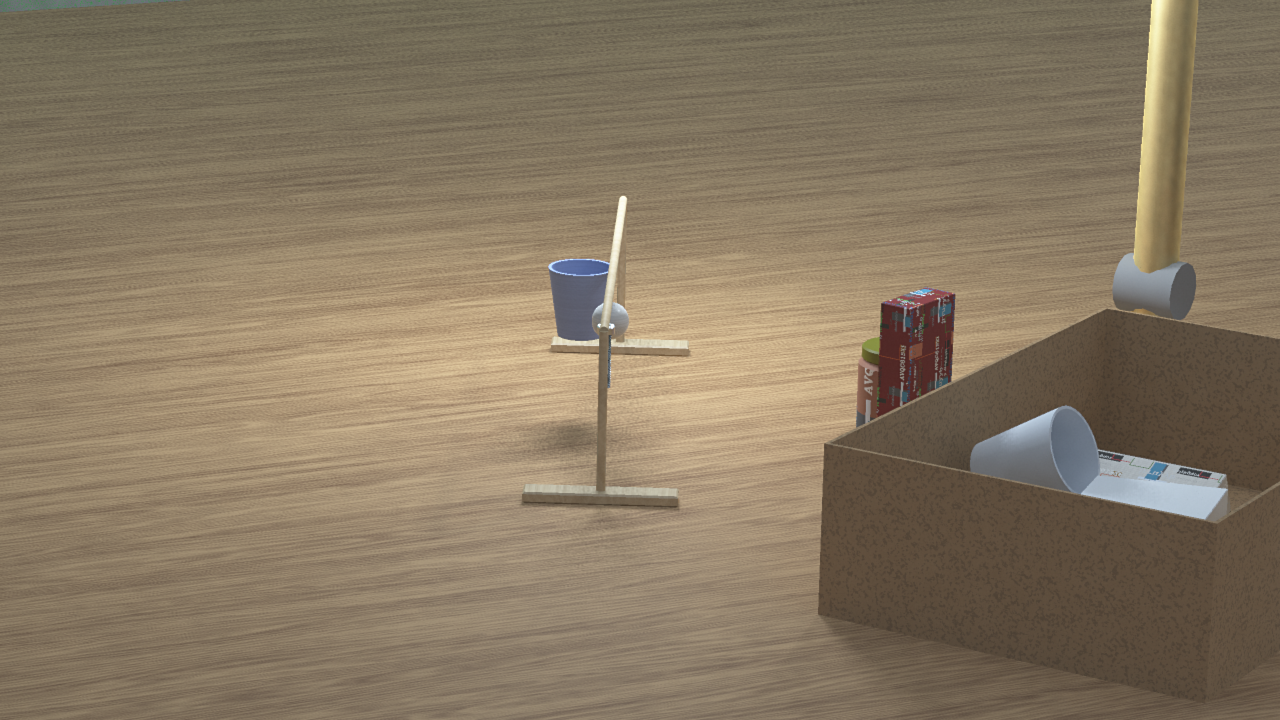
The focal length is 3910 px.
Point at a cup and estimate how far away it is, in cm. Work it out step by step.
Location: (577, 296)
Opposite edges: (553, 300), (603, 300)
Apparent span = 603 - 553 = 50 px
Physical span ~ 5.4 cm
Depth = focal length * physical span / apparent span = 3910 * 5.4 / 50 = 422.3 cm
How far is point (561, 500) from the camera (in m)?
4.004
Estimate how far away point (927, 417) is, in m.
3.821
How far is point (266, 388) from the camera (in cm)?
438.1
